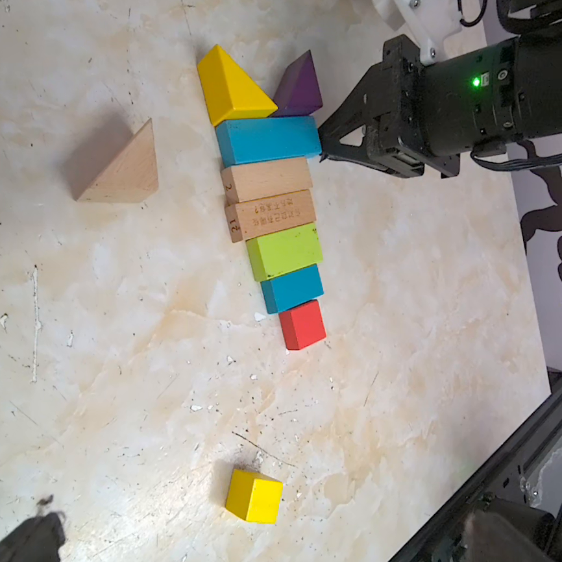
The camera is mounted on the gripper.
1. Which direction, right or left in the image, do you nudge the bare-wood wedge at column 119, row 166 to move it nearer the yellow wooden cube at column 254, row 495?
Right.
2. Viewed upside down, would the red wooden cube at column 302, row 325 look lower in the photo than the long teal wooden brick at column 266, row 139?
No.
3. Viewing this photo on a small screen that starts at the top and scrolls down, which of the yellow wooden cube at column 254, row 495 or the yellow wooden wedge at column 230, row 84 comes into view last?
The yellow wooden cube.
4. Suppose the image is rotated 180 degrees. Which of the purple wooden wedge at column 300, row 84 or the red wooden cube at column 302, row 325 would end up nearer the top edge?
The red wooden cube.
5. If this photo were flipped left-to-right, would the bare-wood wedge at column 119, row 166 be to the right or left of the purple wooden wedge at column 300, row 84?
Right.
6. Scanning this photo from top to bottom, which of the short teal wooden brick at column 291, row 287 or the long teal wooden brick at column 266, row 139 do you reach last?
The short teal wooden brick.
